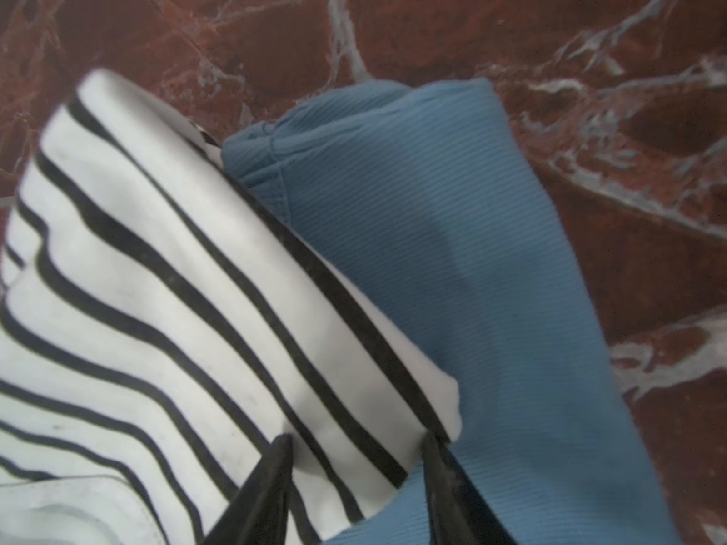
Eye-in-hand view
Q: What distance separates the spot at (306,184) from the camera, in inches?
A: 3.6 inches.
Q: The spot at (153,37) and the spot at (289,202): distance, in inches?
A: 4.3 inches.
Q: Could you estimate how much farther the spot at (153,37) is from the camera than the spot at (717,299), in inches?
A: 1.5 inches.
